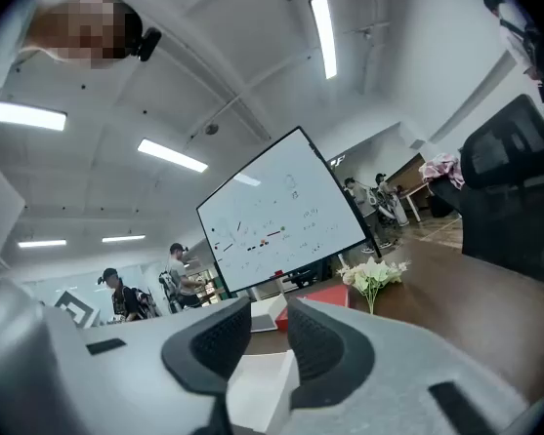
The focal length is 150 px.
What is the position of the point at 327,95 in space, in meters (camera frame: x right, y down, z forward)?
(1.247, -2.729, 2.670)

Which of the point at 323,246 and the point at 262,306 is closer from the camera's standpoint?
the point at 262,306

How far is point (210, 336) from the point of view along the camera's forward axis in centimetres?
5.8

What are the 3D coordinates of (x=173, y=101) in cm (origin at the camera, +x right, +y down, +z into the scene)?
(-157.9, -192.2, 178.4)

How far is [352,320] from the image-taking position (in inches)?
2.42

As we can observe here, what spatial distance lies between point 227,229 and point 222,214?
14.7cm

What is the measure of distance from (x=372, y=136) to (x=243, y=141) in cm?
283.6

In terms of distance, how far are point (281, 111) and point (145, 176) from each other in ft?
11.26

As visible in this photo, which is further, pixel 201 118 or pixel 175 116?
pixel 201 118

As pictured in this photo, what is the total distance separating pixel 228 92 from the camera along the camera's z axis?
192.4cm

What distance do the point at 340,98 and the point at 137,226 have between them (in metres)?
6.87

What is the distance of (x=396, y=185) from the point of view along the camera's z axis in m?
3.13

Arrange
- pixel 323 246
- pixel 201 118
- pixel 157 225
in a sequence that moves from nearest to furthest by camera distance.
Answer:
pixel 323 246
pixel 201 118
pixel 157 225

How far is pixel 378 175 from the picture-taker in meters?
3.30

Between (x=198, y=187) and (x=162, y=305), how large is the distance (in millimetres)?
3905

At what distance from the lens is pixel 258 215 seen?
1.09 meters

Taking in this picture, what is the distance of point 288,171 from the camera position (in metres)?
1.00

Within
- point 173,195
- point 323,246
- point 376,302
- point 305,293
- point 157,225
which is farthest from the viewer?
point 157,225

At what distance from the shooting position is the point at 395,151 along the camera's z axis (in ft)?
8.90

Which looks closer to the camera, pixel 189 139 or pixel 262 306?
pixel 262 306

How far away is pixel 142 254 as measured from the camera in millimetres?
3921

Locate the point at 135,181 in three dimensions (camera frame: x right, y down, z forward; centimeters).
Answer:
(-323.8, -89.9, 269.5)

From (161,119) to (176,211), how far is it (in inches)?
127.46
